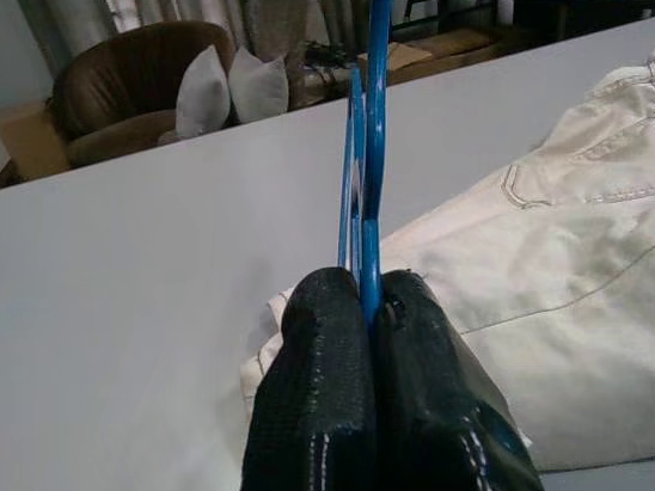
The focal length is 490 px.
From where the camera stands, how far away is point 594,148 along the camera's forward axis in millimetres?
408

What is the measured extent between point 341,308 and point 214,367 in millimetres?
274

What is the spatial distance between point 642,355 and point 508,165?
26.0cm

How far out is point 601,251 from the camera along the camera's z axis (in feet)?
0.829

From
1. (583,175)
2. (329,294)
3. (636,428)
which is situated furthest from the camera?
(583,175)

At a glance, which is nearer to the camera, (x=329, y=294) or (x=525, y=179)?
(x=329, y=294)

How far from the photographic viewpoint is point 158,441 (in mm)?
290

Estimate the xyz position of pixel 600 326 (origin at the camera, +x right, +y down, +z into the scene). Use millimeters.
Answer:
(126, 38, 225)

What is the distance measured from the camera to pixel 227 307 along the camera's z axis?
37.2 cm

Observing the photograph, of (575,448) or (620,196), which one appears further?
(620,196)

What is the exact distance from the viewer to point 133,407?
313 millimetres

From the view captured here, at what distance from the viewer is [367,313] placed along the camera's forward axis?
0.272 feet

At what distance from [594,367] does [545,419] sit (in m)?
0.032

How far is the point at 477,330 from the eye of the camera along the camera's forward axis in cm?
24.3

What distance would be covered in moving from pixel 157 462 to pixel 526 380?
8.22 inches

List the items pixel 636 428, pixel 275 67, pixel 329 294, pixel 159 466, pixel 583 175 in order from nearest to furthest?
1. pixel 329 294
2. pixel 636 428
3. pixel 159 466
4. pixel 583 175
5. pixel 275 67

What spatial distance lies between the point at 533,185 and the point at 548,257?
0.142 metres

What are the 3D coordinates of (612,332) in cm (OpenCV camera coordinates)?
(13.0, 4.0, 22.1)

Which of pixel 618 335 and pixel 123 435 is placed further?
pixel 123 435

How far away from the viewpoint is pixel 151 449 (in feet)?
0.939

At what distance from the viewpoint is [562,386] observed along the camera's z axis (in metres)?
0.219

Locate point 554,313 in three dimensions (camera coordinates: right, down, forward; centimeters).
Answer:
(11.0, 3.3, 23.7)

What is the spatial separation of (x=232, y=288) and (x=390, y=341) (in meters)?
0.327
